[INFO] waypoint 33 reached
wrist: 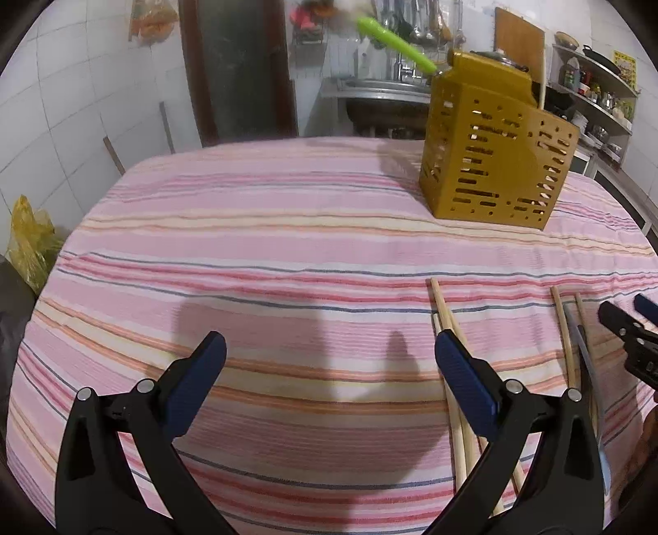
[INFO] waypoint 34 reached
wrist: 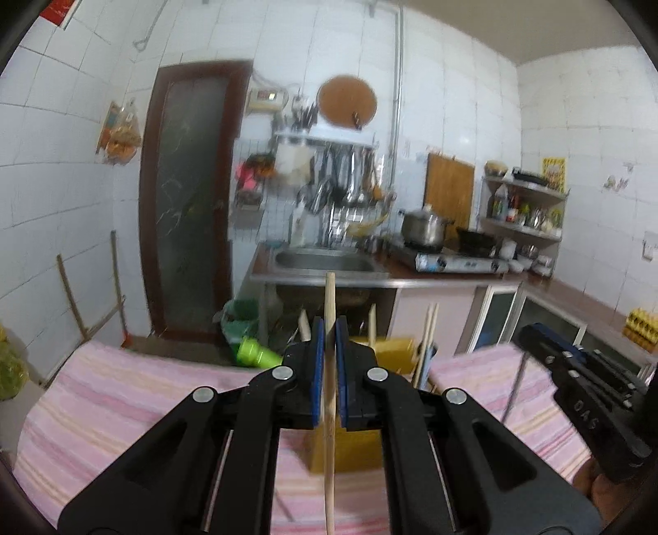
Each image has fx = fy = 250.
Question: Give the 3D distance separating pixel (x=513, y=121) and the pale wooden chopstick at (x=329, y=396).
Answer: Approx. 255.0 cm

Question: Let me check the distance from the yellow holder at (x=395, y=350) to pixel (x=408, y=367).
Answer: Approx. 4.0 cm

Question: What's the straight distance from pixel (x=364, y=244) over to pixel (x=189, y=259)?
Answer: Approx. 109.2 cm

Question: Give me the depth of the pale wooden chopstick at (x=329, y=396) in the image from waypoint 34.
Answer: Approx. 10.3 cm

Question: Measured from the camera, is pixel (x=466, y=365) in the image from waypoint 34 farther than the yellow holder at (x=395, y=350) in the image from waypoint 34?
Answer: Yes

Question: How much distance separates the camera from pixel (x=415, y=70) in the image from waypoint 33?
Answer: Approx. 101.1 cm

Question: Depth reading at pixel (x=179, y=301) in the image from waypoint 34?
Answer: Approx. 147.5 cm

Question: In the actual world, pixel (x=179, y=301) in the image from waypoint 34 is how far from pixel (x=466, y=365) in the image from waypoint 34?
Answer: Approx. 164.9 cm

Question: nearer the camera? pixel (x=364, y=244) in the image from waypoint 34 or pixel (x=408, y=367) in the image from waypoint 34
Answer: Pixel (x=408, y=367) in the image from waypoint 34

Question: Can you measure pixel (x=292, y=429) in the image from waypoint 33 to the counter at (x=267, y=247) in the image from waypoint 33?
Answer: Approx. 13.4 cm

